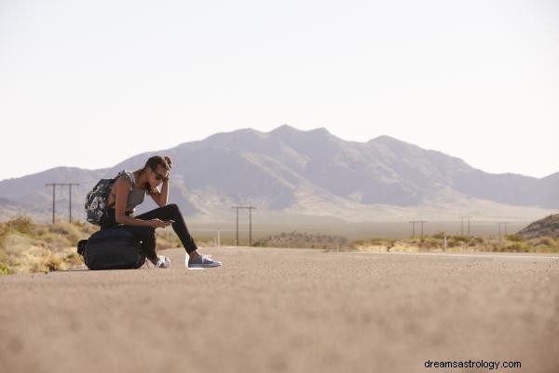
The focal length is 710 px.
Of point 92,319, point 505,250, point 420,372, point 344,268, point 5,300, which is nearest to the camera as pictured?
point 420,372

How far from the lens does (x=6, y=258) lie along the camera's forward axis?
24609 mm

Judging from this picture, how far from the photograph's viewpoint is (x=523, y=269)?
7.17 metres

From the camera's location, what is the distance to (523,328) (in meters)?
3.62

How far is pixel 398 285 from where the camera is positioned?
5051 millimetres

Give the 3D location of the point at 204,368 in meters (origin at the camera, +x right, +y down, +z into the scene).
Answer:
(-0.29, 0.71, 2.79)

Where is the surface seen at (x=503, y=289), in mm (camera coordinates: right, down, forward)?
(1532, 704, 4879)

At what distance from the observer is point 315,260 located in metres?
10.0

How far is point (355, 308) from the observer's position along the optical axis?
3.98 metres

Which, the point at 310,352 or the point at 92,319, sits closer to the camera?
the point at 310,352

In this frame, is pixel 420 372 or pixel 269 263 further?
pixel 269 263

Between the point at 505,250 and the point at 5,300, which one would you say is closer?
the point at 5,300

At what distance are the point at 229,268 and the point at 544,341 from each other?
4667 mm

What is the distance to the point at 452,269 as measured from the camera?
6.97 meters

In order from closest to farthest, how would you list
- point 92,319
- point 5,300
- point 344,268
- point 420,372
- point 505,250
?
point 420,372 < point 92,319 < point 5,300 < point 344,268 < point 505,250

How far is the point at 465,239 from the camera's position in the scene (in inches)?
1501

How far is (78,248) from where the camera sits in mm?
8023

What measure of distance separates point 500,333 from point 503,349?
279mm

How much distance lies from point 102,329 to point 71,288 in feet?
5.96

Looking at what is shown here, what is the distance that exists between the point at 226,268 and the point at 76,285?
244 cm

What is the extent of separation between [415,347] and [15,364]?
1.72m

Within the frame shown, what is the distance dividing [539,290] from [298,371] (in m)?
2.74

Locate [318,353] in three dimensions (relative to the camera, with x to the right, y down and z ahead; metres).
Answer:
(0.16, 0.70, 2.98)
